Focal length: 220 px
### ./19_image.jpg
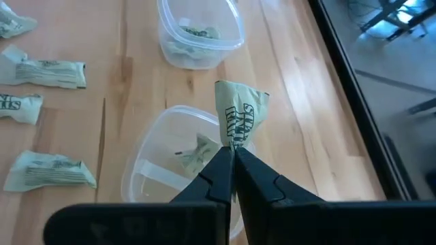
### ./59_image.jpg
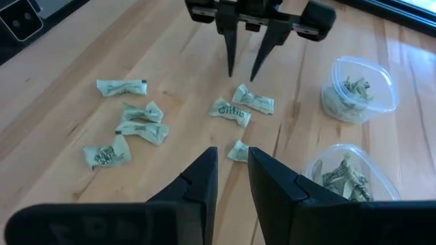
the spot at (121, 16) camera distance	36.4 centimeters
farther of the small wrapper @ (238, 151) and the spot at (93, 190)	The small wrapper @ (238, 151)
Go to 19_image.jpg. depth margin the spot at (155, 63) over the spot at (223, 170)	15.7 centimeters
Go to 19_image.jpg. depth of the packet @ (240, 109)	11.5 centimeters
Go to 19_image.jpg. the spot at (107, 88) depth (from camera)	20.2 centimeters
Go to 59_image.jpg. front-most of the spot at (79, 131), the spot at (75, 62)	The spot at (79, 131)
